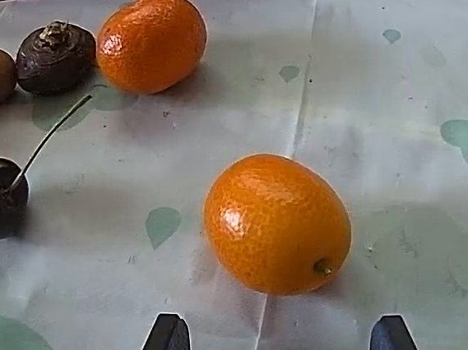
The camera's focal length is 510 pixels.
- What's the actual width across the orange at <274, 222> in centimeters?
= 4.0
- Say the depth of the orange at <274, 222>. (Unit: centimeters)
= 12.4
